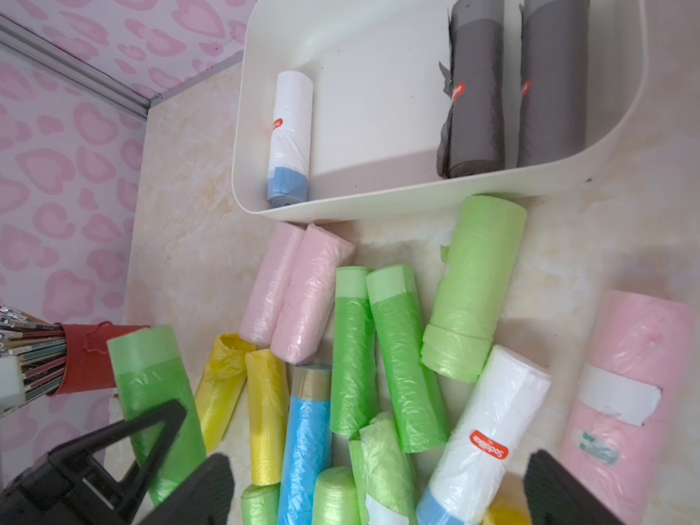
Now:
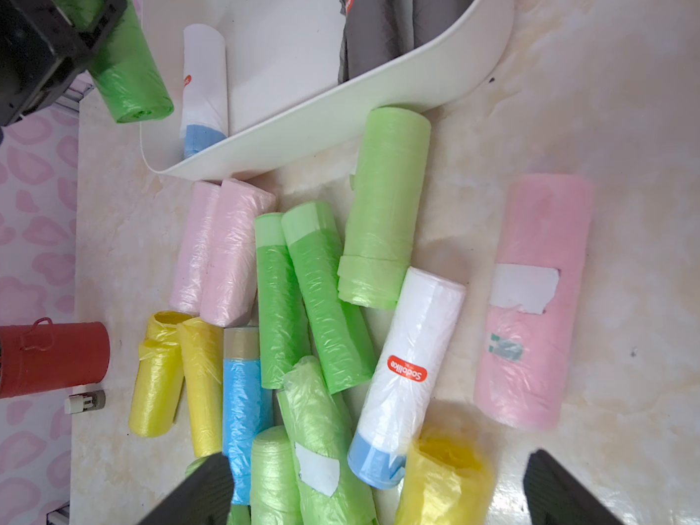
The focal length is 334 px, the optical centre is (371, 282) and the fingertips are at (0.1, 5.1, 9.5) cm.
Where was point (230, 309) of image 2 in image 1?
[302, 348]
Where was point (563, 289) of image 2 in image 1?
[662, 406]
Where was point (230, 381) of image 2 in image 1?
[298, 419]
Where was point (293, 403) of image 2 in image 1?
[369, 456]
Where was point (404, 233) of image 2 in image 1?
[493, 313]
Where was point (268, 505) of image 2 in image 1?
out of view
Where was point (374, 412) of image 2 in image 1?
[451, 480]
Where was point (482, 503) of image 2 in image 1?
out of view
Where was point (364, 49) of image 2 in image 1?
[471, 138]
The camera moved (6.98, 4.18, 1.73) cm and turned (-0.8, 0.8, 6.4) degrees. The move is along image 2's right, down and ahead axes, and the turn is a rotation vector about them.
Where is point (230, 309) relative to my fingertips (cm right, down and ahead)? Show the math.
In image 1: (302, 348)
Lens distortion: small
With the camera's turn undone = (302, 348) rotated by (0.8, -0.8, -6.4) degrees = (305, 351)
Disparity in x = 305 − 230 = 75 px
Pixels from centre = 305 − 371 = -66 px
Depth = (focal length × move right − pixels from centre × move ahead) ÷ disparity = (334 × 6.98 − (-66) × 1.73) ÷ 75 = (2331.32 − (-114.18)) ÷ 75 = 2445.5 ÷ 75 = 32.6 cm
Right of the camera ≈ -13.8 cm
Down from the camera ≈ 2.5 cm
Offset = (right, down, depth) − fingertips = (-13.8, 2.5, 32.6) − (0.1, 5.1, 9.5) = (-13.9, -2.6, 23.1) cm
If I closed now, would that point be between the fingertips? no
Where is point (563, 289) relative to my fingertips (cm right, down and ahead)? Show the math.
In image 1: (662, 406)
Lens distortion: small
With the camera's turn undone = (662, 406) rotated by (0.8, -0.8, -6.4) degrees = (664, 367)
Disparity in x = 664 − 563 = 101 px
Pixels from centre = 664 − 371 = 293 px
Depth = (focal length × move right − pixels from centre × move ahead) ÷ disparity = (334 × 6.98 − 293 × 1.73) ÷ 101 = (2331.32 − 506.89) ÷ 101 = 1824.43 ÷ 101 = 18.1 cm
Right of the camera = (x − centre x) × depth ÷ focal length = (563 − 371) × 18.1 ÷ 334 = 10.4 cm
Down from the camera = (y − centre y) × depth ÷ focal length = (289 − 282) × 18.1 ÷ 334 = 0.4 cm
Offset = (right, down, depth) − fingertips = (10.4, 0.4, 18.1) − (0.1, 5.1, 9.5) = (10.3, -4.7, 8.6) cm
If I closed now, would that point be between the fingertips? no
